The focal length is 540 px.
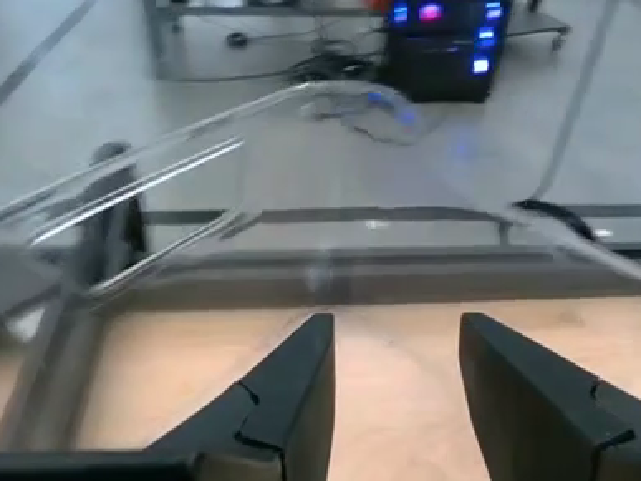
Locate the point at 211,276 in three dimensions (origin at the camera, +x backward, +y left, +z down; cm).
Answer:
(-25.0, 5.0, 1.6)

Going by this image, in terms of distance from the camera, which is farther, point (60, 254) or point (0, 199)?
point (0, 199)

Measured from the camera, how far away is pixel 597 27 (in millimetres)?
3104

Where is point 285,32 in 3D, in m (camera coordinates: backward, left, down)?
(-2.846, 0.181, -1.102)

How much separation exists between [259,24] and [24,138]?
1447mm

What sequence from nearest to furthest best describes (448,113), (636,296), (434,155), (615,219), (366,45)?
(636,296)
(615,219)
(434,155)
(448,113)
(366,45)

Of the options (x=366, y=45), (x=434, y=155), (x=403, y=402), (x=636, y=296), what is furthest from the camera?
(x=366, y=45)

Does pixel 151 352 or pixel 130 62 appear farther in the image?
pixel 130 62

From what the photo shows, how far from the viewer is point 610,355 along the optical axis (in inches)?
9.38

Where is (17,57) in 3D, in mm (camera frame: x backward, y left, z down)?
(-2546, 1409, -854)

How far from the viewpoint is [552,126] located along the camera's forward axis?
84.03 inches

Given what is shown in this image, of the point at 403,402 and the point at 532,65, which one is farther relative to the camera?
the point at 532,65

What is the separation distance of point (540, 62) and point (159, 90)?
72.79 inches

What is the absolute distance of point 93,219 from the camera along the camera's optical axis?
0.24 meters

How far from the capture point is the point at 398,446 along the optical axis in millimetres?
203

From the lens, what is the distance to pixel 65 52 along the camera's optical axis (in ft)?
8.65

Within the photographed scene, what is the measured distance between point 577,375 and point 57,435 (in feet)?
0.59

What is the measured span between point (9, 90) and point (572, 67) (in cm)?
260.5

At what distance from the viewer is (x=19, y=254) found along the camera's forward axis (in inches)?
9.03

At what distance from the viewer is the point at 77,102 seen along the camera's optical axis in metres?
2.24

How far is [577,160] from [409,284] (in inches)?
76.73

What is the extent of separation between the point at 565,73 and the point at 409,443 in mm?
2767

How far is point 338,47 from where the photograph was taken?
2.46 m
